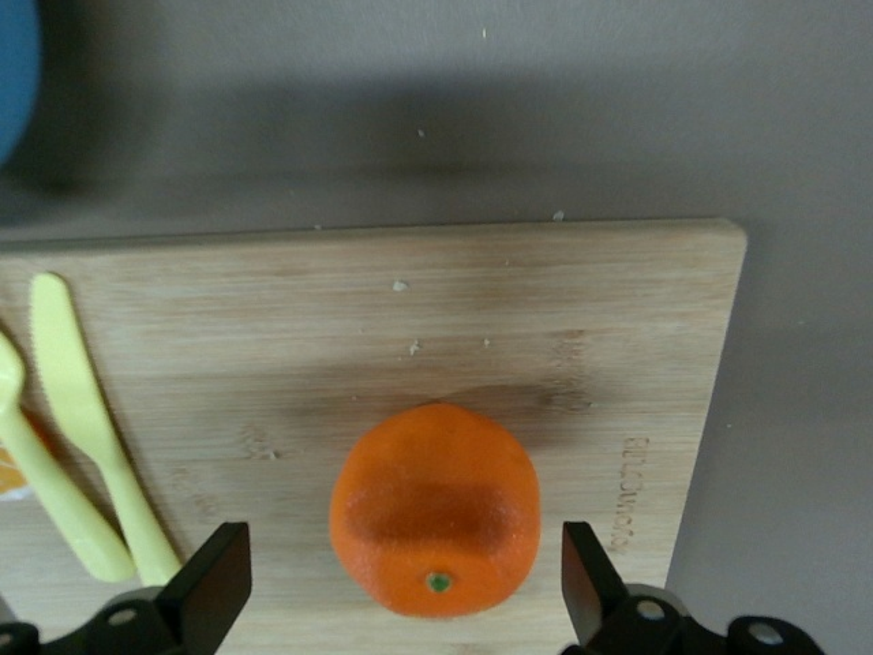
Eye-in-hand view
If I poke the cutting board near (250,354) on its right side, will it slide toward the centre of the photo? No
Moving the cutting board near (250,354) away from the photo's centre by pushing: which side is the pusher on, right or left? Right
